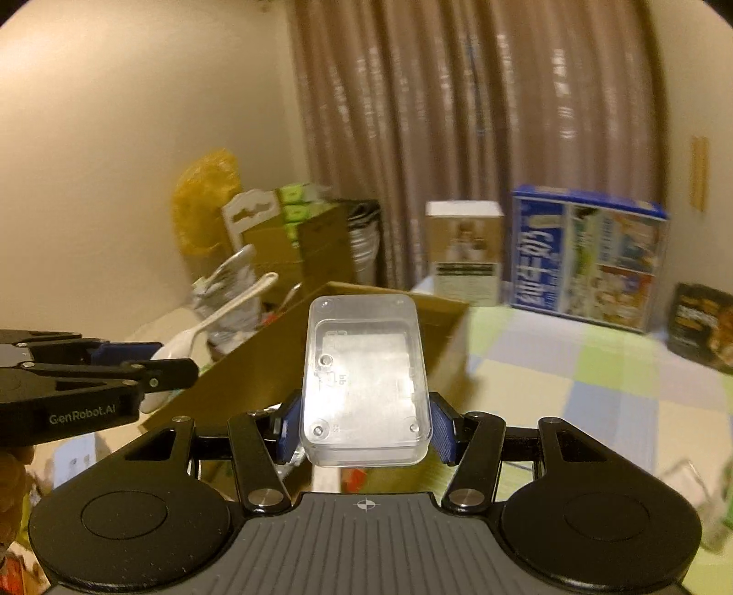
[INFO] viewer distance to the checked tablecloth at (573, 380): 42.8 cm
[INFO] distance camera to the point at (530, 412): 39.7 cm
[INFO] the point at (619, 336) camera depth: 48.9 cm
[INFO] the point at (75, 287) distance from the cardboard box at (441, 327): 147.7 cm
